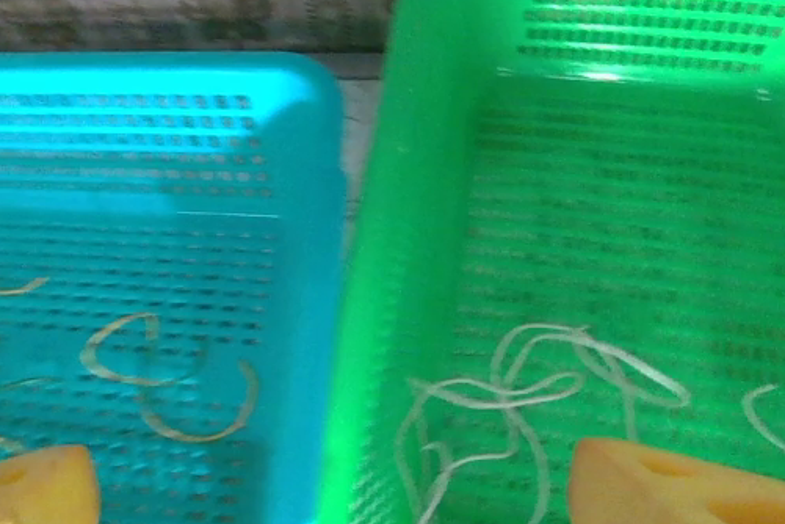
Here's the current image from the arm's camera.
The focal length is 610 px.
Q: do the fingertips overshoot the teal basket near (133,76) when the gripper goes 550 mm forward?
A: Yes.
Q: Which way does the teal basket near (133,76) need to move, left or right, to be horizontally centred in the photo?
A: Right.
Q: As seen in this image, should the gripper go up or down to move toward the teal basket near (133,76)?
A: Up.
